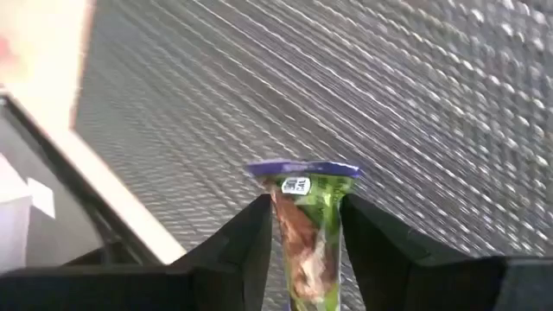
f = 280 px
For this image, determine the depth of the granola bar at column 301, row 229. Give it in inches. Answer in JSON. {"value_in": 4.3}
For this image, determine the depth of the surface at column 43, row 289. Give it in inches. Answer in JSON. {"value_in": 1.4}
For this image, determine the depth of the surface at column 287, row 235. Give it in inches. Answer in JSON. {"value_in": 4.4}
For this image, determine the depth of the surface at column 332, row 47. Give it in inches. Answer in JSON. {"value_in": 5.0}
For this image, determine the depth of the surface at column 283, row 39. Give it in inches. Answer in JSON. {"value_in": 5.4}
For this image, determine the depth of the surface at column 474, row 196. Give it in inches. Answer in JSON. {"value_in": 4.4}
